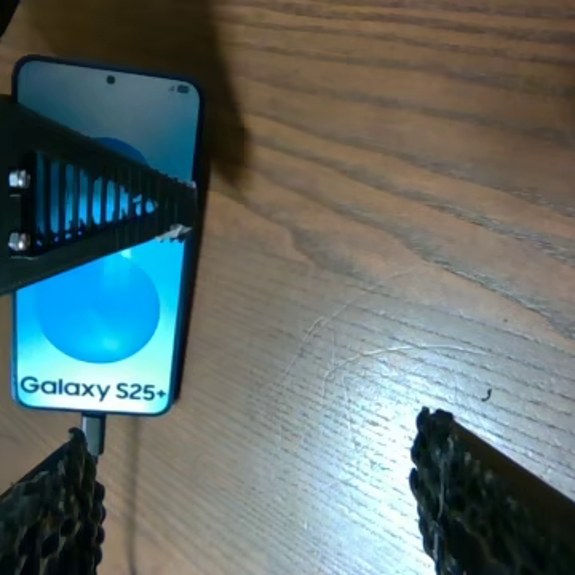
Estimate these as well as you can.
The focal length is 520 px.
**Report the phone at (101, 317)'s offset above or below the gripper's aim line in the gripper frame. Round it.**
Down 0.04 m

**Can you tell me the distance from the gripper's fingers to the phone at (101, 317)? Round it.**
Approx. 0.15 m

